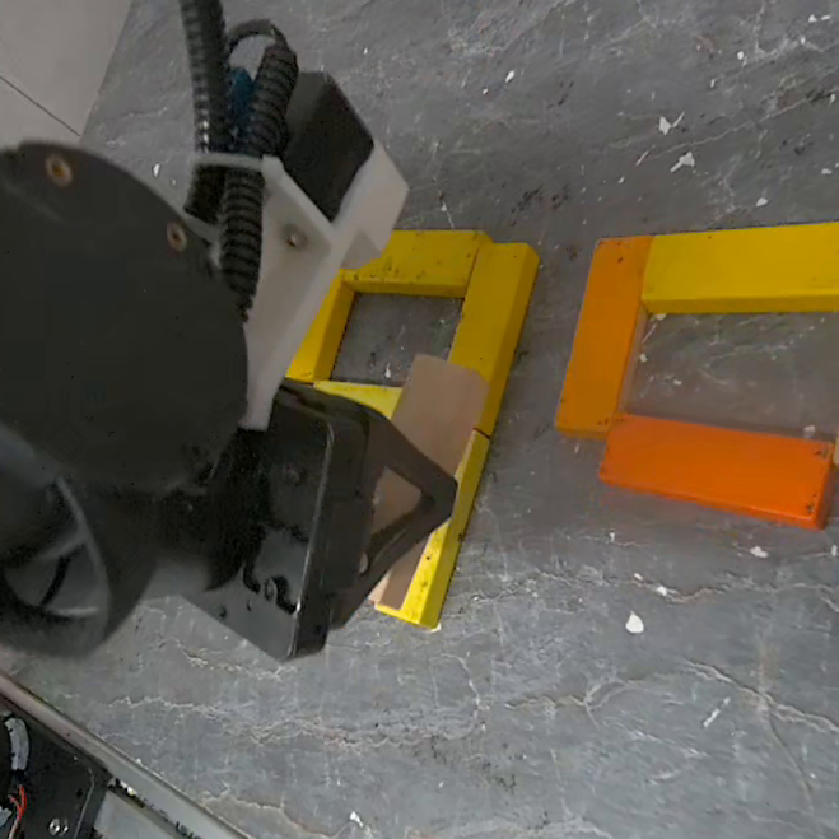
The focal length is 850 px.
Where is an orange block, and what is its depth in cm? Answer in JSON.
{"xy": [726, 469], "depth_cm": 33.1}
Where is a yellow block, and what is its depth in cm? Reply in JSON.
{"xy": [751, 266], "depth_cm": 34.7}
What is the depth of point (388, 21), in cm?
55.7
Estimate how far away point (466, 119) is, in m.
0.490
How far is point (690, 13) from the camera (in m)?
0.420
